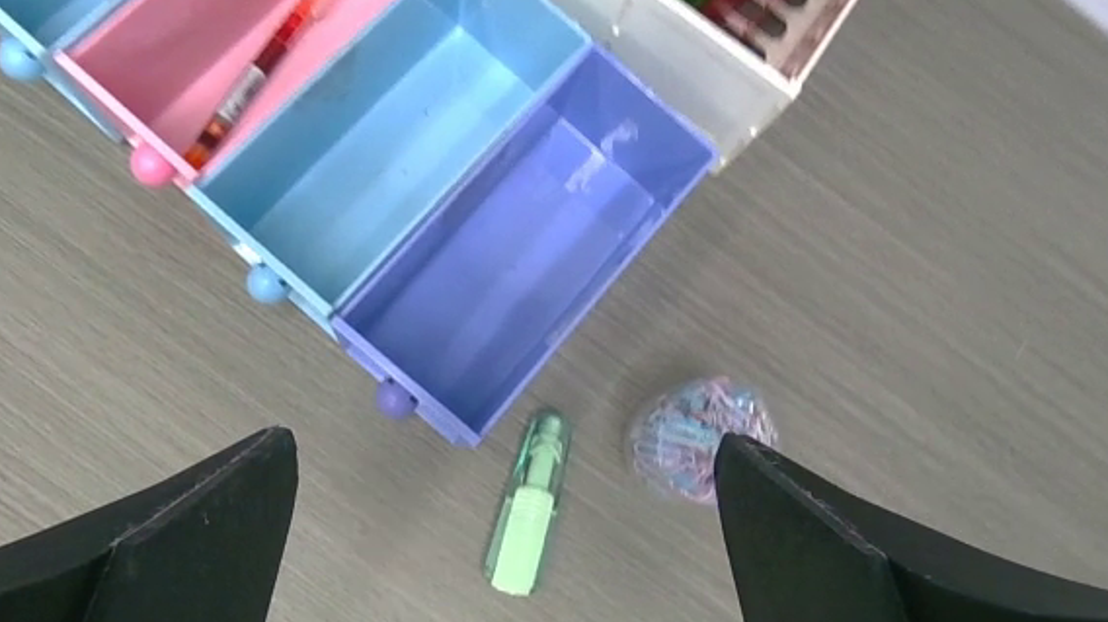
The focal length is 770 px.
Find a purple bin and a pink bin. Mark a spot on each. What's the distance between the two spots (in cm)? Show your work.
Purple bin: at (459, 318), depth ≈ 37.4 cm
Pink bin: at (164, 59), depth ≈ 34.3 cm
Offset in the image plane ≈ 17.5 cm
Depth offset = 37.4 − 34.3 = 3.1 cm
Total distance = √(offset in the image plane² + depth offset²) = √(17.5² + 3.1²) = 17.8 cm
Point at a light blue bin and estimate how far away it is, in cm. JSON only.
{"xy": [371, 143], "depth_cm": 37.9}
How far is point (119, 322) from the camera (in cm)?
35.7
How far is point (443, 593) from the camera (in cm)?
35.8
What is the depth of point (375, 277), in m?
0.303
